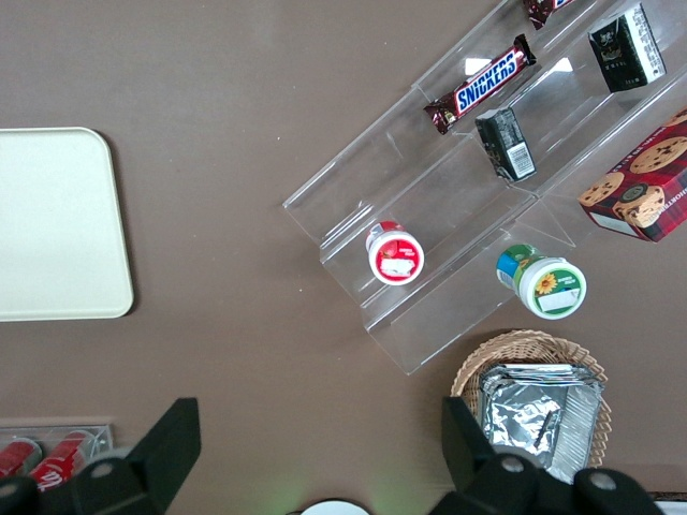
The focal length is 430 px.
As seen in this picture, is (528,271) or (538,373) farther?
(538,373)

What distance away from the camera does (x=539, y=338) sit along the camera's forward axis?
0.599 meters

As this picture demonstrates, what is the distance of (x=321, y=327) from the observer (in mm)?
611

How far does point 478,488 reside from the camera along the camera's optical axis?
3.62 inches

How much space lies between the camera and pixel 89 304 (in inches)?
23.26

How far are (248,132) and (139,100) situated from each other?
0.136 m

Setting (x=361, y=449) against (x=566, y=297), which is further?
(x=361, y=449)

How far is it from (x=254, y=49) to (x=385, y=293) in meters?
0.342

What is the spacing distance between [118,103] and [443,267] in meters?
0.458

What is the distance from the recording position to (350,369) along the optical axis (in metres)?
0.628

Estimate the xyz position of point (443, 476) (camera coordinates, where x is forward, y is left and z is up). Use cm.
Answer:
(70.4, -15.4, -36.6)

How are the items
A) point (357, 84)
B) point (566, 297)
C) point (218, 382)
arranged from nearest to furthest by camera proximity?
1. point (566, 297)
2. point (357, 84)
3. point (218, 382)

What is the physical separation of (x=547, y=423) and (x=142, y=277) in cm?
59.7

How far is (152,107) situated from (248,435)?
482mm

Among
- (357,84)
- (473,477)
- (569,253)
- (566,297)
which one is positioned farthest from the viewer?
(569,253)

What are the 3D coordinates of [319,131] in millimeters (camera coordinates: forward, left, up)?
(540, 39, 156)

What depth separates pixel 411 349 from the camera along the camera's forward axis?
1.763ft

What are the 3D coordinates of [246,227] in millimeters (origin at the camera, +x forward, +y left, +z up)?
(571, 139, 35)

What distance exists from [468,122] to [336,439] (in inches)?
19.51

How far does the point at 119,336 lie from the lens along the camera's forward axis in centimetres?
60.9

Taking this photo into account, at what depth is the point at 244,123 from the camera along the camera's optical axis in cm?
53.5

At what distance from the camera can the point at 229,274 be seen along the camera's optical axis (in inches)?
23.10

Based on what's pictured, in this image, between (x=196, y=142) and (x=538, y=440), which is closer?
(x=196, y=142)
